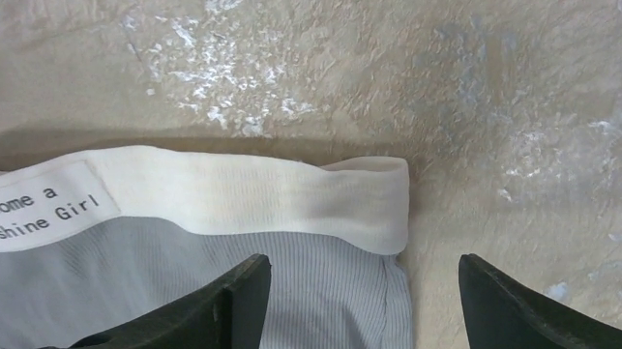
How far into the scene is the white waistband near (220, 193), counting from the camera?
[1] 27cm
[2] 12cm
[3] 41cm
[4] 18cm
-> [4] 18cm
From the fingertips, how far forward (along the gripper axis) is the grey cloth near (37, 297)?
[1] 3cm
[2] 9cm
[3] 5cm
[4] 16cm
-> [1] 3cm
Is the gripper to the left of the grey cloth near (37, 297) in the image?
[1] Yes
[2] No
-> [2] No
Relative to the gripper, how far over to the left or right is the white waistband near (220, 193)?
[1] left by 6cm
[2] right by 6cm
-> [1] left by 6cm
